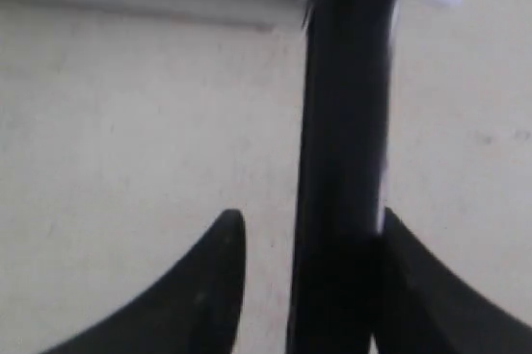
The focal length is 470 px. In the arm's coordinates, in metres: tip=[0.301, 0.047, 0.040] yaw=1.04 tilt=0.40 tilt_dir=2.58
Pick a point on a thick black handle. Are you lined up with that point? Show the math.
Thick black handle: pixel (336, 98)
Where the gripper would land: (304, 242)
Offset right in the image ≈ 0.004 m
Offset up in the image ≈ 0.034 m
Image right, in the arm's axes = (cos(yaw), sin(yaw)) = (cos(1.04), sin(1.04)) = (0.506, 0.862)
Image up, in the arm's axes = (-sin(yaw), cos(yaw)) = (-0.862, 0.506)
Move = offset right * image right + offset up * image up = 0.004 * (0.506, 0.862) + 0.034 * (-0.862, 0.506) = (-0.027, 0.021) m
Goal = tip + move = (0.301, 0.047) + (-0.027, 0.021) = (0.274, 0.068) m
Distance to move = sqrt((-0.027)^2 + 0.021^2) = 0.034 m
Lined up (within 0.02 m)? 0.034 >= 0.02, so no
